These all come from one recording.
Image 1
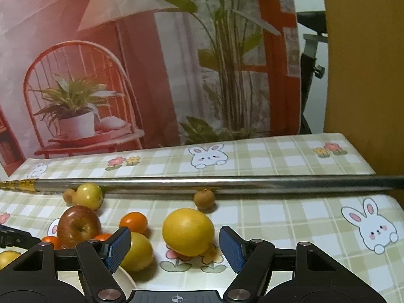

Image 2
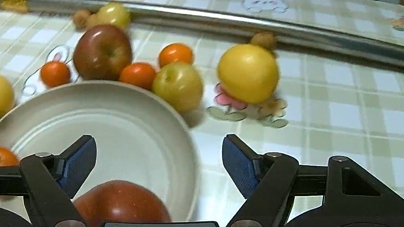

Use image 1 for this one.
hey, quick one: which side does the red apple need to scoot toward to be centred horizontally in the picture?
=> Right
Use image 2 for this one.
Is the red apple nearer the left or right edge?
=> Left
